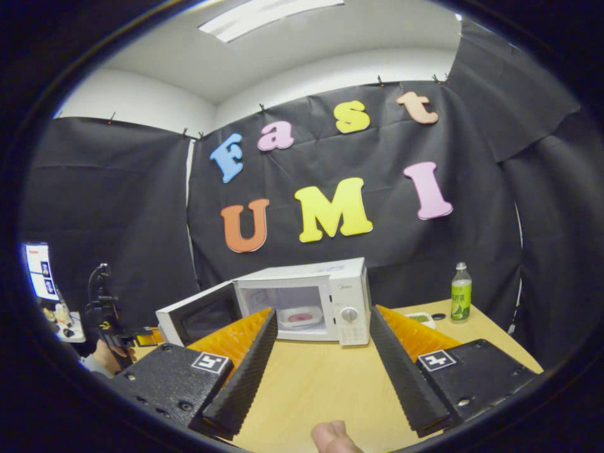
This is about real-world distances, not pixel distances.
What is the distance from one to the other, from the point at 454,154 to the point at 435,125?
0.696 feet

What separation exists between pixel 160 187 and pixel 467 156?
6.094 ft

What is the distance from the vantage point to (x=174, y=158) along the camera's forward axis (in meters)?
1.189

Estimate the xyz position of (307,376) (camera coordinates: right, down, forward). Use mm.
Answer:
(6, 407, 352)

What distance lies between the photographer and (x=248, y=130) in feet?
3.705

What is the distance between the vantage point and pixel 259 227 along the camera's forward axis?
3.397 feet

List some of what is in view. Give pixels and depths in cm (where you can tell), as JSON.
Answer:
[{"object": "green bottle", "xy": [461, 293], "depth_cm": 39.7}, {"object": "microwave oven", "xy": [314, 298]}]

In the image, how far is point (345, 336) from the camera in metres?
0.465

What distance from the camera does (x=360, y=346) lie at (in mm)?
457

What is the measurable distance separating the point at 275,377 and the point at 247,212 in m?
0.900

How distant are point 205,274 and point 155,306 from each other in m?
0.443

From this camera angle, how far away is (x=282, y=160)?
1055 millimetres

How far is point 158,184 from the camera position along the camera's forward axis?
3.648 feet

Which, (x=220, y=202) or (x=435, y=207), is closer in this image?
(x=435, y=207)

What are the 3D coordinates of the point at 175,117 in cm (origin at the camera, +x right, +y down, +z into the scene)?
(-127.2, -121.5, 138.5)

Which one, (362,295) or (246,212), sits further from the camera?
(246,212)

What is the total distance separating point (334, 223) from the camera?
0.928m

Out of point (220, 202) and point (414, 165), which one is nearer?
point (414, 165)
